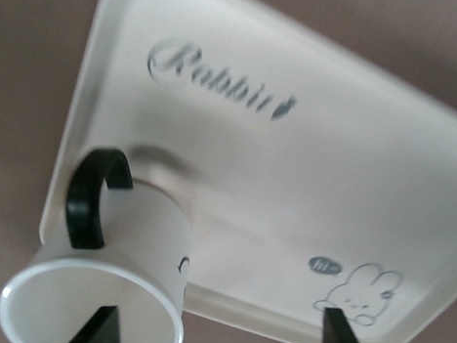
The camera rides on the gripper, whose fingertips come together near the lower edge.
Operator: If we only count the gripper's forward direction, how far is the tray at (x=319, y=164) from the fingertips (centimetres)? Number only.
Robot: 8.6
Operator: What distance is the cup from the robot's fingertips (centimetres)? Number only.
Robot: 11.7
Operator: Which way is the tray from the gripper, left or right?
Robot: right
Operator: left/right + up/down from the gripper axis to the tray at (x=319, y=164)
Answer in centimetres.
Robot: 5.9 to the right and 7.0 up
